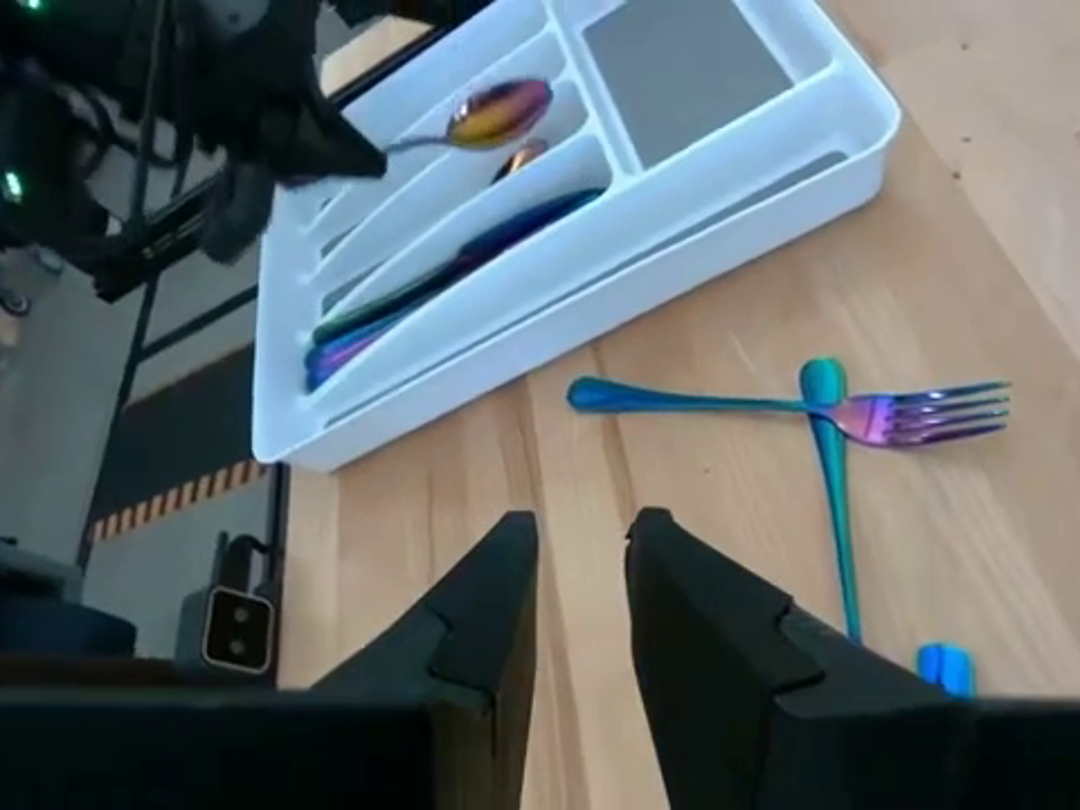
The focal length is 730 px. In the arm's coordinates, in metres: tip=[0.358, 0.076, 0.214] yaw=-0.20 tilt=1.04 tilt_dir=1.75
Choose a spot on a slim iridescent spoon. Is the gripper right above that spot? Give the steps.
Slim iridescent spoon: at (498, 109)
Where the gripper would land: (864, 732)
Gap right in the image: about -0.120 m
Gap up in the image: about 0.377 m
Image right, in the arm's axes = (cos(yaw), sin(yaw)) = (cos(-0.20), sin(-0.20)) = (0.980, -0.199)
Image up, in the arm's axes = (-sin(yaw), cos(yaw)) = (0.199, 0.980)
Move = gap right * image right + gap up * image up = -0.120 * (0.980, -0.199) + 0.377 * (0.199, 0.980) = (-0.043, 0.393) m
Goal = tip + move = (0.358, 0.076) + (-0.043, 0.393) = (0.315, 0.469) m
Length of the move = sqrt((-0.043)^2 + 0.393^2) = 0.395 m
Lined up (within 0.02 m)? 0.395 >= 0.02, so no
